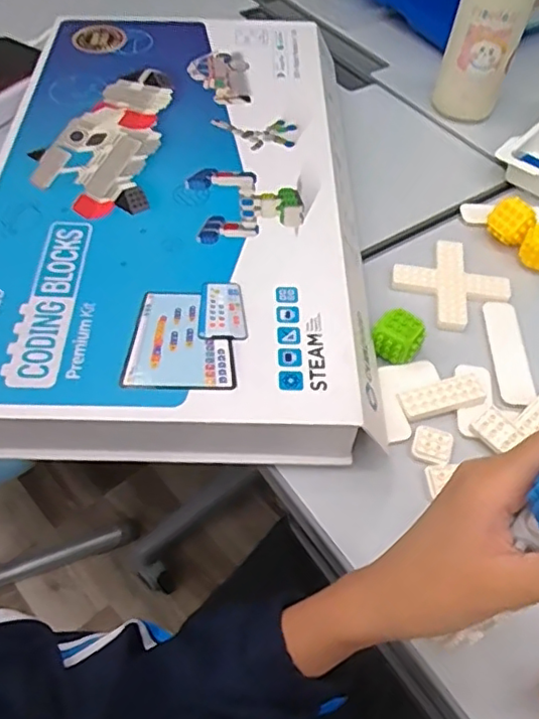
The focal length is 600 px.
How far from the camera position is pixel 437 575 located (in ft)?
0.847

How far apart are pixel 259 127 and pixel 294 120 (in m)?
0.035

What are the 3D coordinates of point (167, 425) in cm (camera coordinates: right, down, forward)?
(-6.5, 4.3, 38.3)

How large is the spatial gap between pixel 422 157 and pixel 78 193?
1.697 feet

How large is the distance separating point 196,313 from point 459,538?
0.253 meters

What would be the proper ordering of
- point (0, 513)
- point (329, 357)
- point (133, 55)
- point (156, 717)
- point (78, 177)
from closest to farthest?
1. point (156, 717)
2. point (329, 357)
3. point (78, 177)
4. point (133, 55)
5. point (0, 513)

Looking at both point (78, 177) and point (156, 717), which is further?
point (78, 177)

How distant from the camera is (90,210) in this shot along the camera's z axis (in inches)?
19.83

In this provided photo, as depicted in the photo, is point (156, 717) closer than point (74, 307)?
Yes

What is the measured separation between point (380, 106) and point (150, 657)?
692 millimetres

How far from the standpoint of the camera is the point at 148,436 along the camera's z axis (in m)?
0.394

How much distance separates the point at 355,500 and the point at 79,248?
0.286 metres

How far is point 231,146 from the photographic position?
0.575m

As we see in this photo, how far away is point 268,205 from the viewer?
0.520 m

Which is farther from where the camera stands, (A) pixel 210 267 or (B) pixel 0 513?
(B) pixel 0 513

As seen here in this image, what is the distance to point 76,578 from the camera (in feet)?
3.174

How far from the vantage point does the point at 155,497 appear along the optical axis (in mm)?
1057

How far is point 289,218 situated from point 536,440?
316mm

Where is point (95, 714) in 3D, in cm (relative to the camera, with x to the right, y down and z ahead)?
(-9.5, 19.5, 31.7)

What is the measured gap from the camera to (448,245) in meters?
0.575

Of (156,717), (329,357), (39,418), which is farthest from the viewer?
(329,357)

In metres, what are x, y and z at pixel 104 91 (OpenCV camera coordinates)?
(-0.168, -0.271, 0.624)

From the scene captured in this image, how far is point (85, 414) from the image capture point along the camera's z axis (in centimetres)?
37.5
